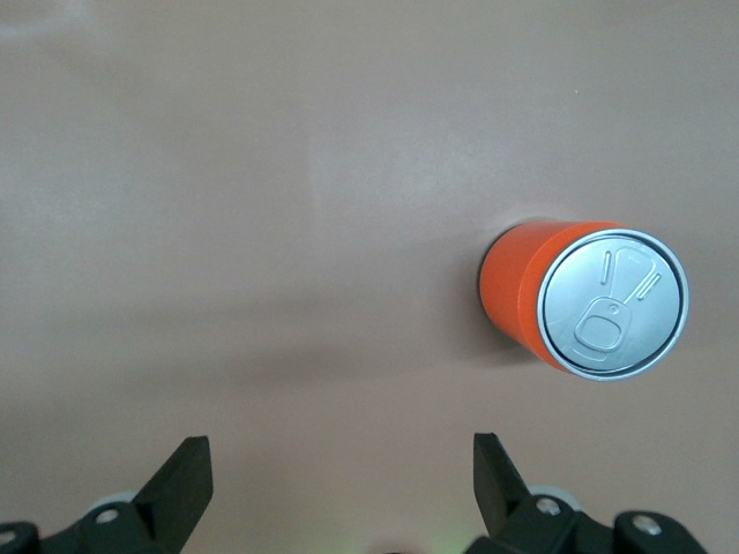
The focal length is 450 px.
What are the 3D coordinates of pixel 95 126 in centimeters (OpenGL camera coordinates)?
(-39.6, 21.8, -63.2)

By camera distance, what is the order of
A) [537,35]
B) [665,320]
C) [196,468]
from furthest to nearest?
[537,35]
[665,320]
[196,468]

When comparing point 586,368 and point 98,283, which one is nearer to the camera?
point 586,368

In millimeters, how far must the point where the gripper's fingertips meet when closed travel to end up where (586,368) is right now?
401

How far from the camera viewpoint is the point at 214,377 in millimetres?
684

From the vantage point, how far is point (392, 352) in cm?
68.4

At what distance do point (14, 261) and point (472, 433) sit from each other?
741 millimetres

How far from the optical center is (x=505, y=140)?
0.645 meters

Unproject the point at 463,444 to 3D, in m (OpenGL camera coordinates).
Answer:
(0.145, -0.263, -0.706)

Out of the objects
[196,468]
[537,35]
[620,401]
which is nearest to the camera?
[196,468]

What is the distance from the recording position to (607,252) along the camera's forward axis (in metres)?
0.462

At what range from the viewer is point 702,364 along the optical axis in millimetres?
694

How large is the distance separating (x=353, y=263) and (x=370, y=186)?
0.379 feet

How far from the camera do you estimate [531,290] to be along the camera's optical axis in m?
0.484

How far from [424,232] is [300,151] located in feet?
0.701

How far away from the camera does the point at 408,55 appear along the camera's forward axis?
627 millimetres

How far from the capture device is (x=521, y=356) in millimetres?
688

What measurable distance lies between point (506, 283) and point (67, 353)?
0.651 meters

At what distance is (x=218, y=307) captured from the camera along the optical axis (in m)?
0.670

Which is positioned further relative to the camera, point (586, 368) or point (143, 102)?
point (143, 102)

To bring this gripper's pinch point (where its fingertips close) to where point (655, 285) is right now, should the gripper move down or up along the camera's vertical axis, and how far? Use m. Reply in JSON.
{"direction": "up", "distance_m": 0.053}

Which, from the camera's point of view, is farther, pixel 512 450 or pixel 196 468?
pixel 512 450

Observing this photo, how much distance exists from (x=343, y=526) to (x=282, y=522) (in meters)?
0.099

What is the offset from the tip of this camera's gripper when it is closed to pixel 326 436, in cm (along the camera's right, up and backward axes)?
(-6.2, -18.8, -53.6)

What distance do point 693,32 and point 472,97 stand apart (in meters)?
0.324

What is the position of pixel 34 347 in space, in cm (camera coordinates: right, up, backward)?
(-51.5, -10.5, -67.3)

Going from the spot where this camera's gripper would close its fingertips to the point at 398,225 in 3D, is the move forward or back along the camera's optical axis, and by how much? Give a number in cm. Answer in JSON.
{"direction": "forward", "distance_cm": 49.4}
